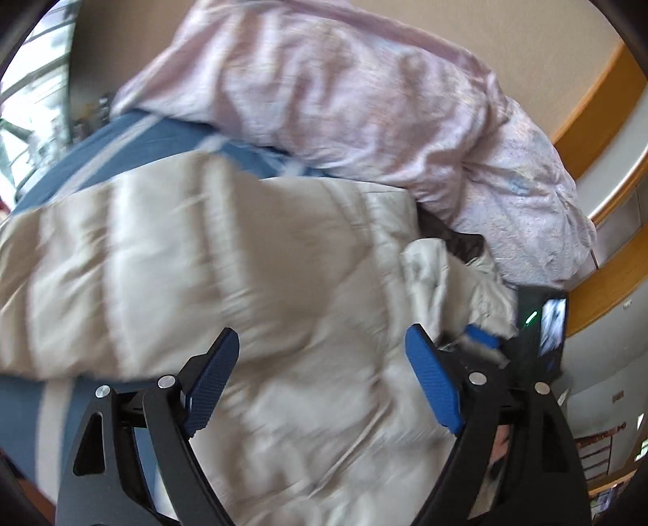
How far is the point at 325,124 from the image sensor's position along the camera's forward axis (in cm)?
32.0

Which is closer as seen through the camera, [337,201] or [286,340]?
[286,340]

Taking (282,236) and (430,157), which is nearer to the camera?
(282,236)

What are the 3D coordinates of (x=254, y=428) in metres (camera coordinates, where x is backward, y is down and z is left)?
(-0.141, 0.114, 0.047)

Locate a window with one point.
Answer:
[28, 101]

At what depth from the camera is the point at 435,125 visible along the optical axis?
329mm

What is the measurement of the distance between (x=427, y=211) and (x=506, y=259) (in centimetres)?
24.2

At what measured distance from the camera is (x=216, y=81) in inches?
10.70

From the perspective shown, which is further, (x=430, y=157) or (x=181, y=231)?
(x=430, y=157)

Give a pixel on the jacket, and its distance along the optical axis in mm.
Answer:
[203, 263], 168 mm

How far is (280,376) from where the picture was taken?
0.175m

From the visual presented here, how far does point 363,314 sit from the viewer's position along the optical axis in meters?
0.236

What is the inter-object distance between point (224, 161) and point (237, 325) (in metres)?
0.155

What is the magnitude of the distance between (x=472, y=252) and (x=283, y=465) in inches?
18.05

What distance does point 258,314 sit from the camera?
0.574ft

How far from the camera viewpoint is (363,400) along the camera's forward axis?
0.176 m

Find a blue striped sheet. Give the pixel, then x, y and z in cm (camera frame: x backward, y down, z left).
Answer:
(138, 140), at (-26.4, -18.4, 27.6)

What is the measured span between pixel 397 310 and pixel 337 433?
0.494 ft

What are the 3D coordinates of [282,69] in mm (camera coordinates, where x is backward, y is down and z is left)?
(-276, -277, 57)

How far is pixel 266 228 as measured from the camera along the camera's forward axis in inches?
8.66
